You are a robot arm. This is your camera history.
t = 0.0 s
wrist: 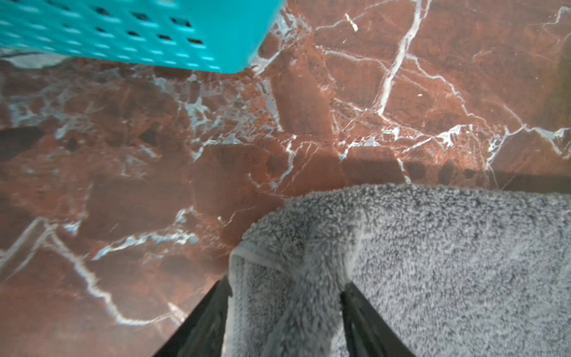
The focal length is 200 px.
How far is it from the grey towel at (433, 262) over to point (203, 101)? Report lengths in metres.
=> 0.160
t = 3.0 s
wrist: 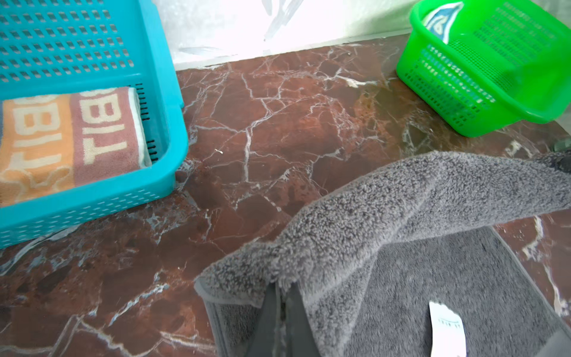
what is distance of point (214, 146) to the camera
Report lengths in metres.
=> 0.282
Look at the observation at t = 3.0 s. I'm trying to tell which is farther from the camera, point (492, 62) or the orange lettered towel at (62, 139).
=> point (492, 62)
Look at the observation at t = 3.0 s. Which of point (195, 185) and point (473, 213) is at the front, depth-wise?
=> point (473, 213)
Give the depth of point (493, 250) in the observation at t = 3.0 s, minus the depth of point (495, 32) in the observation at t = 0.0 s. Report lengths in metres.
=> 0.132
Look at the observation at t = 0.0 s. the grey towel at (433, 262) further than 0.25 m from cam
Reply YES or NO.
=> NO
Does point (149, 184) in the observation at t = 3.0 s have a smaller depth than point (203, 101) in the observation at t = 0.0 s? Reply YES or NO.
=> NO
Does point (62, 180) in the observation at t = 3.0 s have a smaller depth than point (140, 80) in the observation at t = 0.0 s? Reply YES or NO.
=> NO
